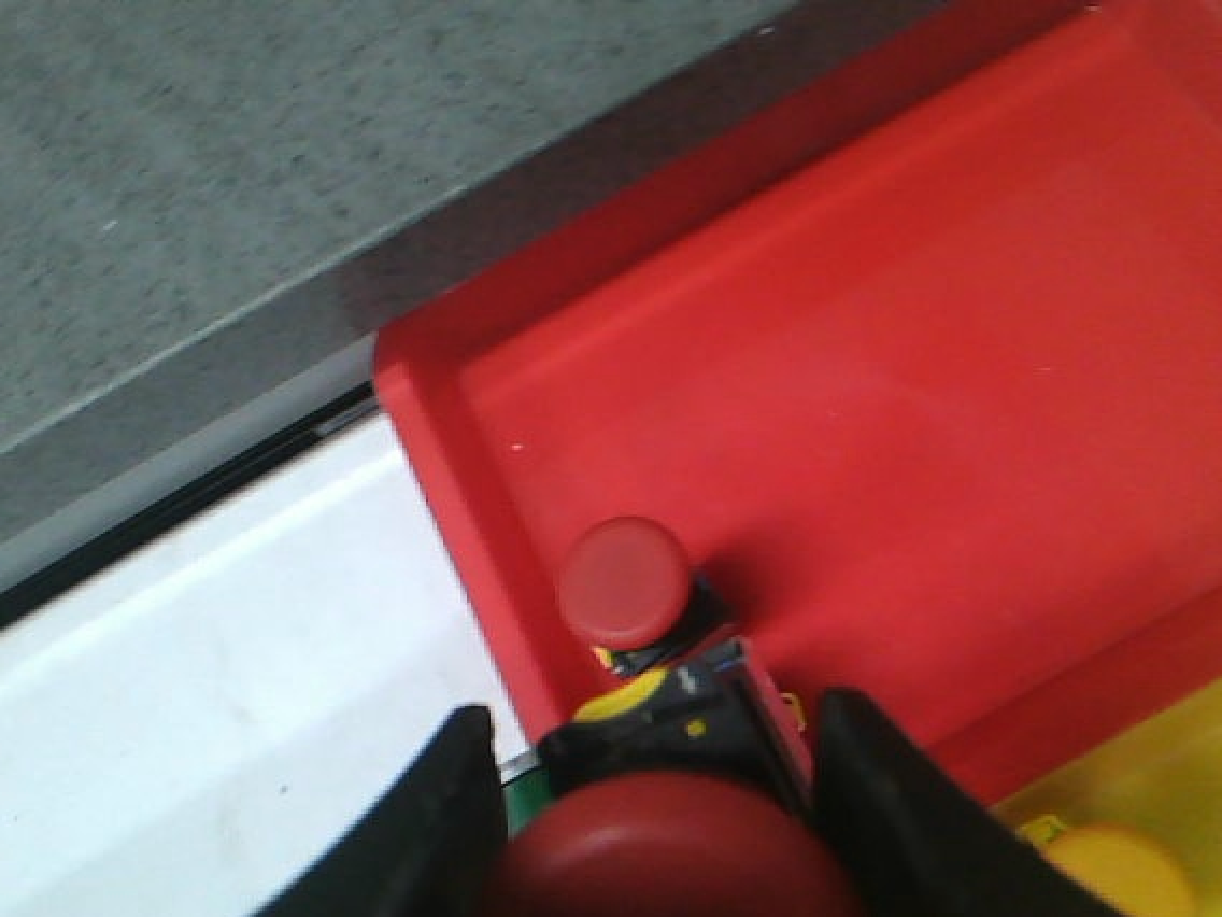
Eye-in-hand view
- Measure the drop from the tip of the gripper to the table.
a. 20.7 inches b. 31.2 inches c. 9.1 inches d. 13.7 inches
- c
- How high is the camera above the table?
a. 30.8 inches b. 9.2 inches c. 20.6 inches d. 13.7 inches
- d
